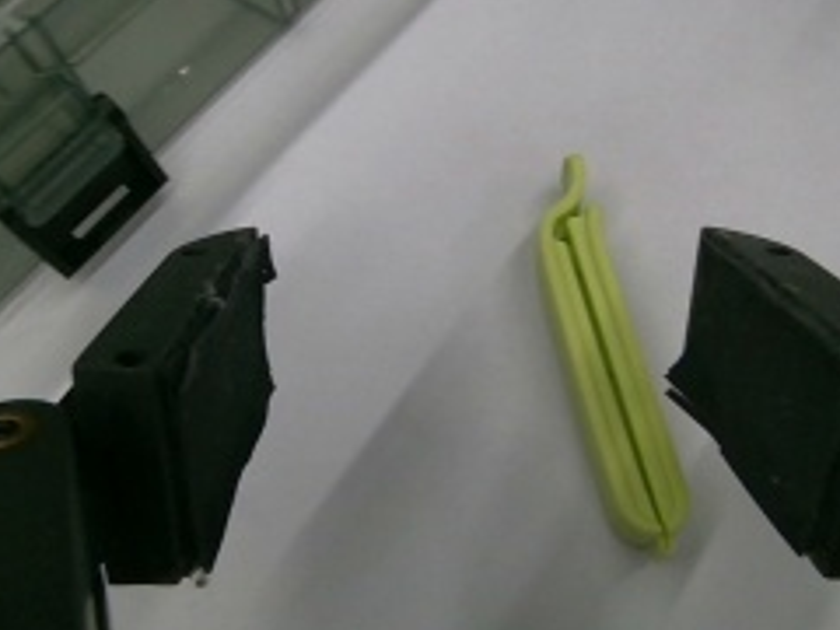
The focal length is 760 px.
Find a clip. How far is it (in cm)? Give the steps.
Location: (614, 390)
Edge pixels: (555, 202), (664, 553)
Size in pixels = sqrt((664 - 555)^2 + (553 - 202)^2) = 368 px
Actual size ≈ 5.8 cm
Distance = focal length * actual size / size in pixels = 760 * 5.8 / 368 = 12.0 cm
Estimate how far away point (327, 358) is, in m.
0.134
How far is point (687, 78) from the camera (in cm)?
15.4
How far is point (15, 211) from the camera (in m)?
0.120
